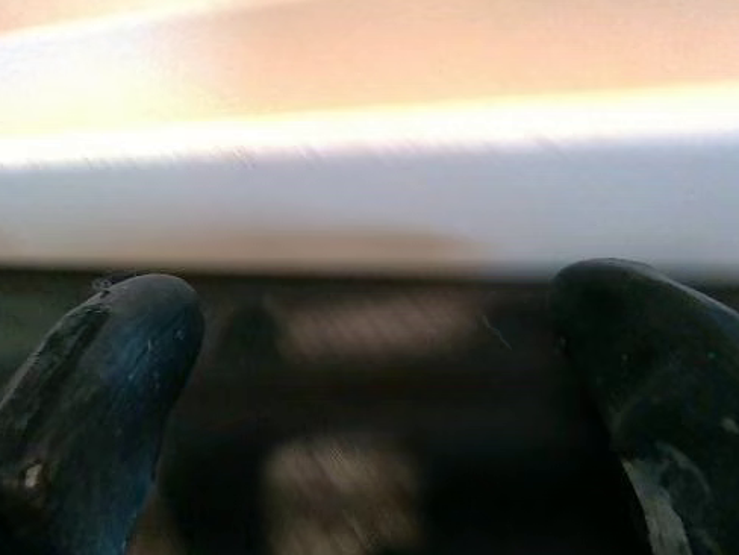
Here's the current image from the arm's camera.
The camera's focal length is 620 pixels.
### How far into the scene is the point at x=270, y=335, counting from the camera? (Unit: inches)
4.4 inches

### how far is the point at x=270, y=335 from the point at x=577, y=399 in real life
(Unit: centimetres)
5.2 centimetres

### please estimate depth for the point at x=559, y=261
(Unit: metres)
0.105 metres

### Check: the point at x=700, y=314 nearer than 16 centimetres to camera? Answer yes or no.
yes

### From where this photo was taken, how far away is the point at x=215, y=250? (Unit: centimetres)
11.2 centimetres

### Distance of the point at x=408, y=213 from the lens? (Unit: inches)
3.9 inches

